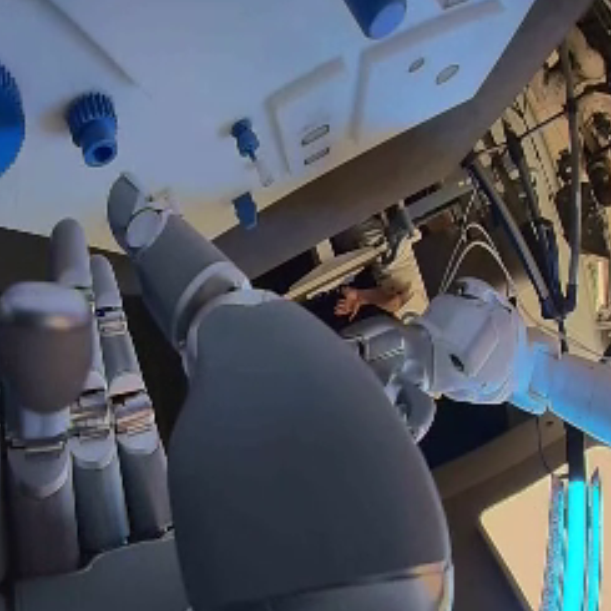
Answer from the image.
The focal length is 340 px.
Of the pair the surface at (410,178) and the surface at (303,158), the one farther out is the surface at (410,178).
The surface at (397,135) has a depth from the camera of 36.7 centimetres.
The range from the camera to the surface at (46,125) is 10.7 centimetres.
Of the surface at (340,3) and the surface at (148,56), the one in front from the camera's view is the surface at (148,56).
The distance from the surface at (278,223) to the surface at (46,125) is 35.3 centimetres.
The surface at (278,223) is at a depth of 45.3 centimetres.
